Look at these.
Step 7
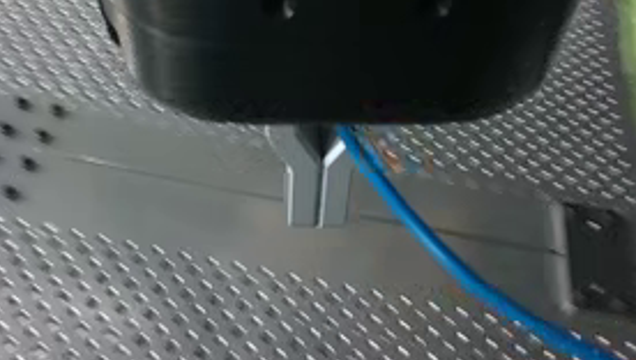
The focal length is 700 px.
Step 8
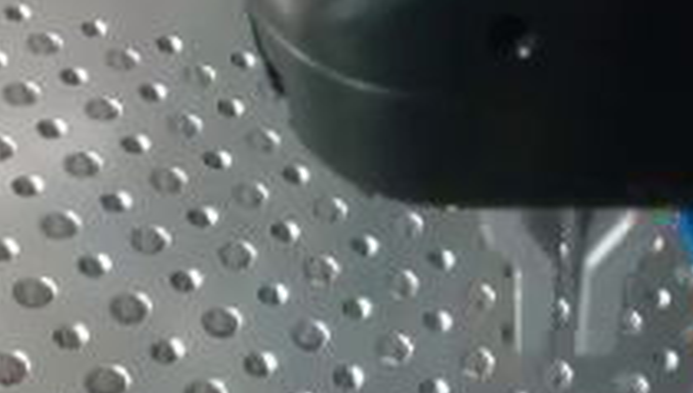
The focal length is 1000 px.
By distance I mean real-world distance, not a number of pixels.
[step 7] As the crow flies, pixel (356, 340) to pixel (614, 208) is 25.7 centimeters.
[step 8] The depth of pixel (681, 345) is 24.9 centimeters.
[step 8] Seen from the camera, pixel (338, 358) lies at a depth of 23.2 centimeters.
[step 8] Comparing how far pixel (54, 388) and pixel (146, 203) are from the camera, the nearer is pixel (54, 388).
